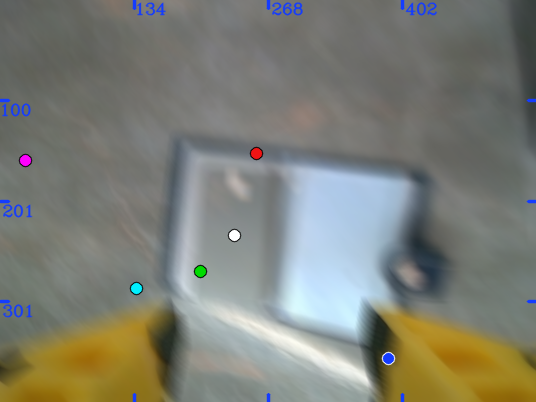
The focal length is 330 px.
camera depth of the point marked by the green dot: 211mm
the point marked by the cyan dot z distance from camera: 239mm
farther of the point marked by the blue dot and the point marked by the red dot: The point marked by the red dot
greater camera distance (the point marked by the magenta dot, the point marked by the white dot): The point marked by the magenta dot
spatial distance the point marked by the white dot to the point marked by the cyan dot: 95mm
